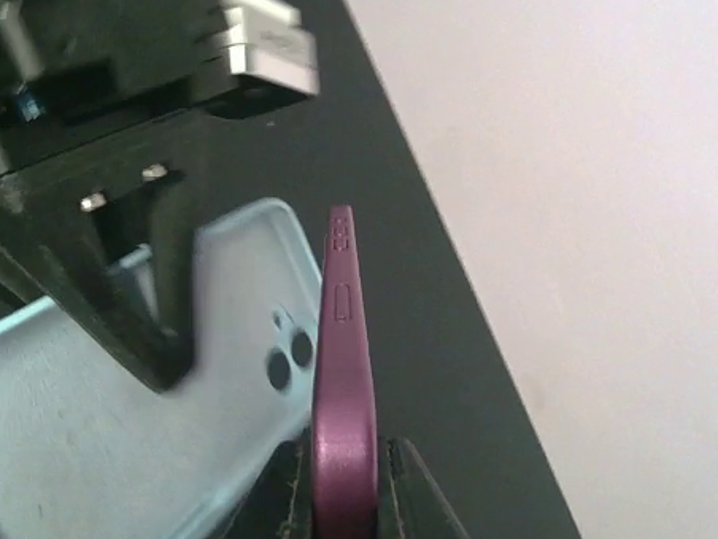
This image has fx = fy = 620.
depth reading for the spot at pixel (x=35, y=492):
13.6 centimetres
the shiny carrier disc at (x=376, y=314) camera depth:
no shiny carrier disc in this image
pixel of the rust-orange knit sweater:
no rust-orange knit sweater visible
